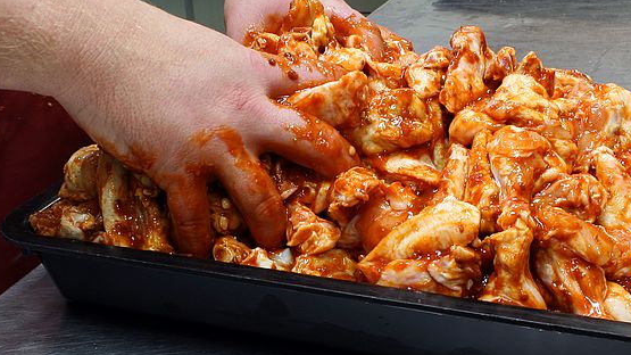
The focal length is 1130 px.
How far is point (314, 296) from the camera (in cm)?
65.0
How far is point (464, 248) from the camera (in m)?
0.66
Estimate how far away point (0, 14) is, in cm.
66.7
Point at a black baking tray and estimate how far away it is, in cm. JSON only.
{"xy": [406, 310], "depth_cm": 63.1}
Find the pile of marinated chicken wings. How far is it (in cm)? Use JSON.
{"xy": [446, 181], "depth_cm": 72.6}
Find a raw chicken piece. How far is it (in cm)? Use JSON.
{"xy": [424, 236], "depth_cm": 66.7}
